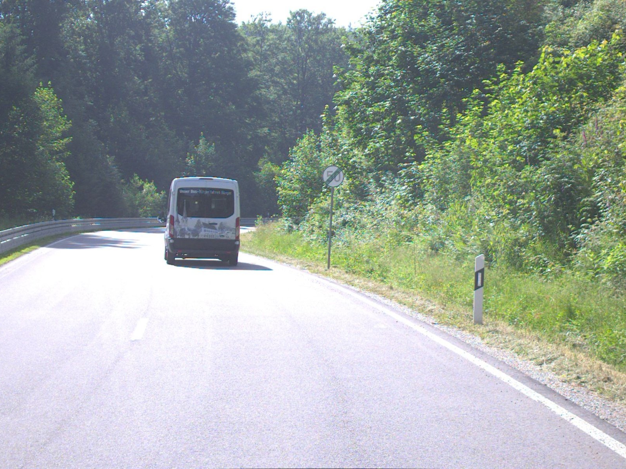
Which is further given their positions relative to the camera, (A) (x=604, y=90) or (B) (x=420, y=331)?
(A) (x=604, y=90)

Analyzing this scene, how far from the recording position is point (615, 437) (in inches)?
363

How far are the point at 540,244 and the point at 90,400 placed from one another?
16.2 meters

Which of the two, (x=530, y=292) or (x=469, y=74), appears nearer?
(x=530, y=292)

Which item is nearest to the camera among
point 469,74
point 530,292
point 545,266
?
point 530,292

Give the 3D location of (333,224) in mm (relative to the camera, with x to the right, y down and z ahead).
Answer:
(895, -410, 57263)

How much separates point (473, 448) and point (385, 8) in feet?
145

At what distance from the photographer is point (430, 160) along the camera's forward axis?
42.4 m

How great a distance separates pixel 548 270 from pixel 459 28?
25756 mm

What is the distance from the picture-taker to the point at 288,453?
8.49 m

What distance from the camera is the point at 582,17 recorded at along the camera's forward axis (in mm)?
44097

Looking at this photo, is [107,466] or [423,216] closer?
[107,466]

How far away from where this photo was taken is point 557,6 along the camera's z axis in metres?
48.8

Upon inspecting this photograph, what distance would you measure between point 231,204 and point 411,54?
14.1 meters

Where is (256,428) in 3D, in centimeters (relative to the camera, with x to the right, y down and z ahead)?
(-40, 137, 953)

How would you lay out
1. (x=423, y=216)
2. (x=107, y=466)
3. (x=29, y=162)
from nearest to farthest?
(x=107, y=466) < (x=423, y=216) < (x=29, y=162)

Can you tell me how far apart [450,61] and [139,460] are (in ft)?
128

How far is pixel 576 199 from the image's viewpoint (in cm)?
2575

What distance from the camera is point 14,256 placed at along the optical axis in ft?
126

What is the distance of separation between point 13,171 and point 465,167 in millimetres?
44661

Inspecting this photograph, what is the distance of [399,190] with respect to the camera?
46.9m

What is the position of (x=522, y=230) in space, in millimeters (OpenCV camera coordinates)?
(4199, -74, 26912)

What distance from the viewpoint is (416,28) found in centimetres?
4825
